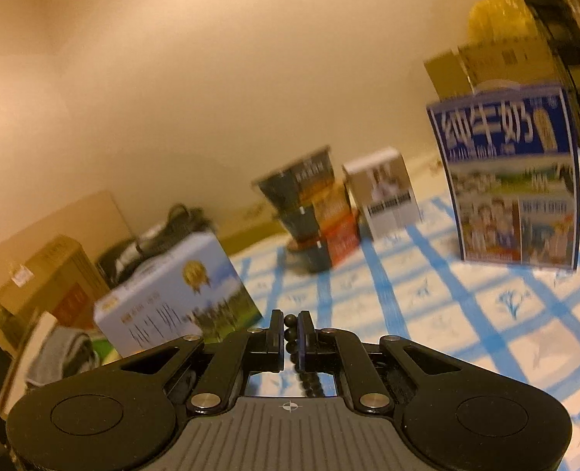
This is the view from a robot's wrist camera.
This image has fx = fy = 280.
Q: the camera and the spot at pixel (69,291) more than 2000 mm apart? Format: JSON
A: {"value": false}
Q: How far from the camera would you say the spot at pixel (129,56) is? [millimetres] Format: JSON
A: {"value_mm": 1061}
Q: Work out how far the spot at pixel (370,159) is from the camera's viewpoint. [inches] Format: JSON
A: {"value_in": 26.1}
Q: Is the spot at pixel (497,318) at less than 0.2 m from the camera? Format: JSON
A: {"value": false}
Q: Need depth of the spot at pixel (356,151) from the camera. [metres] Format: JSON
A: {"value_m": 1.195}
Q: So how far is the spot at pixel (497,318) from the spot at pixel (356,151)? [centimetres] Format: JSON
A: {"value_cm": 100.8}
